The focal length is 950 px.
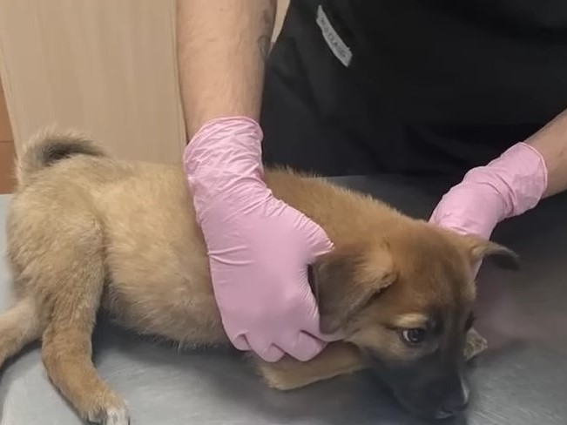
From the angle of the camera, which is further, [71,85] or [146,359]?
[71,85]

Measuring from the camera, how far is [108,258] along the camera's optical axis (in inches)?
45.3

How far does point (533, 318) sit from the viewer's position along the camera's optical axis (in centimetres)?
113

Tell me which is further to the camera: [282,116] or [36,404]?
[282,116]

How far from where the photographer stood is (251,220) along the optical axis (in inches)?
40.5

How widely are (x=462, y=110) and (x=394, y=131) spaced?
0.11 metres

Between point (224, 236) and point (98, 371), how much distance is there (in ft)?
0.67

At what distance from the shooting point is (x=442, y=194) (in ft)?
4.36

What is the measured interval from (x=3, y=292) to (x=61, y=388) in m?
0.20

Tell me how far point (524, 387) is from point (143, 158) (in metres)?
1.71

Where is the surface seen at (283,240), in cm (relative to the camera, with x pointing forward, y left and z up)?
(102, 0, -3)

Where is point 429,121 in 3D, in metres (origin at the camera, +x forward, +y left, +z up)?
(1.35, -0.21, 0.13)

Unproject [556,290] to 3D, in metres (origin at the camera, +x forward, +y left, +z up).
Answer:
(1.18, -0.34, -0.10)

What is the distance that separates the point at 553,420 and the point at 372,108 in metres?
0.57

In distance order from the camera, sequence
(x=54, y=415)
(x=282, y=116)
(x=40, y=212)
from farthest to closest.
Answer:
(x=282, y=116) > (x=40, y=212) > (x=54, y=415)

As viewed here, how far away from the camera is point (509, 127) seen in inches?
52.4

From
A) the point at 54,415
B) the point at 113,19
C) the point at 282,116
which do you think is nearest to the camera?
the point at 54,415

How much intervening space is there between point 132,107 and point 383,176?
4.12 ft

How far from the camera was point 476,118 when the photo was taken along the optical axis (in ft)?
4.36

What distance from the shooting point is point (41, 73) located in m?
2.40

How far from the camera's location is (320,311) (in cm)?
98

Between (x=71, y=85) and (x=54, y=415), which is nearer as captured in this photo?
(x=54, y=415)

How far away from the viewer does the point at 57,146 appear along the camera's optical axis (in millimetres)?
1295
